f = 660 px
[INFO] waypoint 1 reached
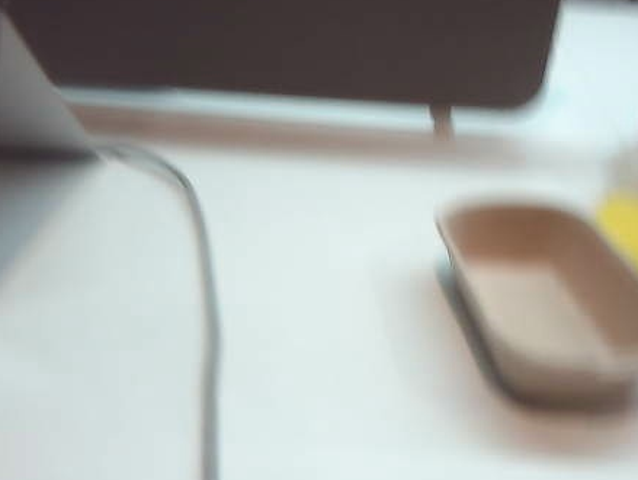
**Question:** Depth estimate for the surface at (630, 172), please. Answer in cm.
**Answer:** Roughly 55.6 centimetres.

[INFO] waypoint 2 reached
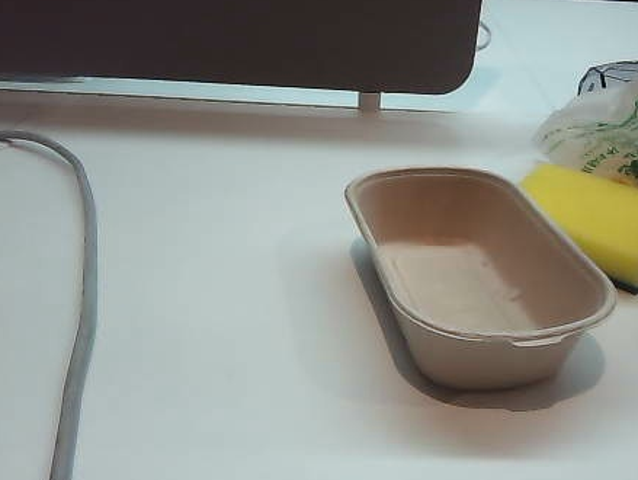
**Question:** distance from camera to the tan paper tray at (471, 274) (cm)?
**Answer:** Roughly 41.6 centimetres.

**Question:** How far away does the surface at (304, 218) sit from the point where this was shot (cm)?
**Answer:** Roughly 48.1 centimetres.

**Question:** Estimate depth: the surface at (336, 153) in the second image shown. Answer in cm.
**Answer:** Roughly 59.1 centimetres.

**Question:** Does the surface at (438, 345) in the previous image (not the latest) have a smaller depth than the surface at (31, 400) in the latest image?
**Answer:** No.

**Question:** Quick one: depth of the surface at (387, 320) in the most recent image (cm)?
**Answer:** Roughly 37.2 centimetres.

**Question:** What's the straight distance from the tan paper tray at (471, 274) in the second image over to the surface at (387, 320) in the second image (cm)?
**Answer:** Roughly 7.7 centimetres.

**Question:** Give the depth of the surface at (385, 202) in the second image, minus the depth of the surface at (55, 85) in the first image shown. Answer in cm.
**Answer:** -31.5 centimetres.

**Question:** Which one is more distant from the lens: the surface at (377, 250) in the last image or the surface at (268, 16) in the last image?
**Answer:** The surface at (268, 16) in the last image.

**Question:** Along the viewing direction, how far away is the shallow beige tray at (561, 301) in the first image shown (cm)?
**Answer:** Roughly 44.7 centimetres.

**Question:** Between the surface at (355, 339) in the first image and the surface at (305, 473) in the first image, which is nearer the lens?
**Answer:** The surface at (305, 473) in the first image.

